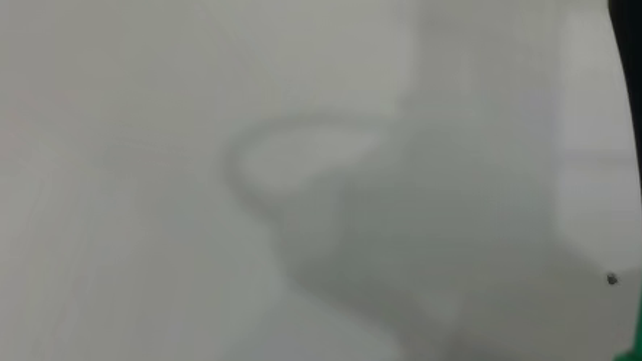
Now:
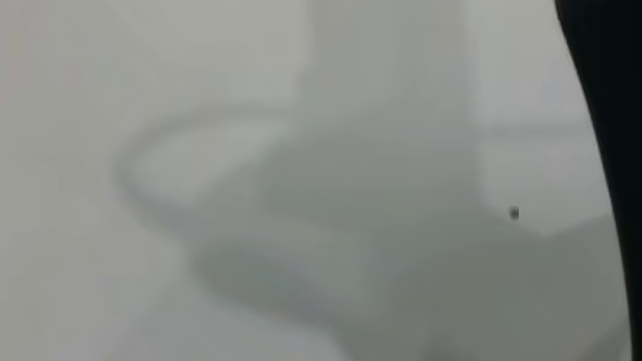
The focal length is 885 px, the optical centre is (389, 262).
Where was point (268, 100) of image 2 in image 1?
[380, 177]
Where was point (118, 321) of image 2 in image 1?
out of view
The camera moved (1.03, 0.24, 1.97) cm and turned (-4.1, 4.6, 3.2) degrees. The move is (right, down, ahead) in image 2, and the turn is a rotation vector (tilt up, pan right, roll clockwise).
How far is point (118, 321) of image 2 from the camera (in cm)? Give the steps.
Same point in image 1: out of view, so can't triangulate
Depth ≈ 30.9 cm
